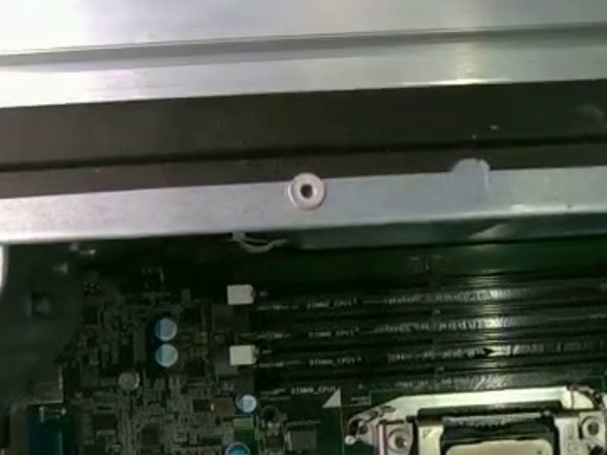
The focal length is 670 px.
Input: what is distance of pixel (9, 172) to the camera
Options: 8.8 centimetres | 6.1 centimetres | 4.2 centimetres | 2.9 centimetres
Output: 8.8 centimetres
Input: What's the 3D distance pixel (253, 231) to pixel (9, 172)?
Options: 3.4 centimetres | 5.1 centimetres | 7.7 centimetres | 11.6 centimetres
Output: 3.4 centimetres
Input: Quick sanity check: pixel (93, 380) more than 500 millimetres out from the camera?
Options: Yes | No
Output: No
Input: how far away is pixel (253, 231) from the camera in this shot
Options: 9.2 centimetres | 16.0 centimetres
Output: 9.2 centimetres
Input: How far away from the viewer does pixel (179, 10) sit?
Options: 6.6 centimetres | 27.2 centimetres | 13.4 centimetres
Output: 27.2 centimetres
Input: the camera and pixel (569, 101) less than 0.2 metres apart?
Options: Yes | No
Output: Yes
